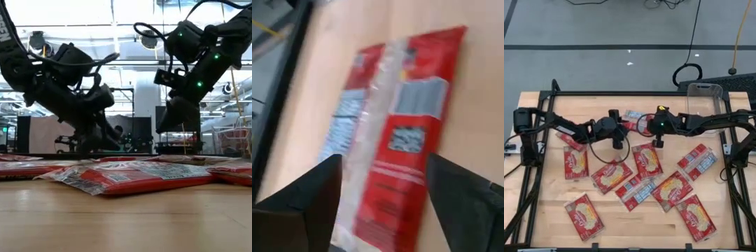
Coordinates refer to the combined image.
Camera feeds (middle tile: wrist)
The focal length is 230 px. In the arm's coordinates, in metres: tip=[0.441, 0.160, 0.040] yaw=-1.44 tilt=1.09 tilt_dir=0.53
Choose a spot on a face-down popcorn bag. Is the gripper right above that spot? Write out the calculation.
Face-down popcorn bag: pixel (401, 126)
Spot straight below the gripper: (419, 188)
Offset right in the picture: about -0.005 m
Offset up in the picture: about 0.043 m
Picture right, in the arm's axes = (cos(yaw), sin(yaw)) = (cos(-1.44), sin(-1.44)) = (0.130, -0.991)
Picture up, in the arm's axes = (-sin(yaw), cos(yaw)) = (0.991, 0.130)
Move = offset right * picture right + offset up * picture up = -0.005 * (0.130, -0.991) + 0.043 * (0.991, 0.130) = (0.042, 0.011) m
Goal = tip + move = (0.441, 0.160) + (0.042, 0.011) = (0.483, 0.171) m
Distance to move = sqrt(0.042^2 + 0.011^2) = 0.043 m
Lined up (within 0.02 m)? 0.043 >= 0.02, so no
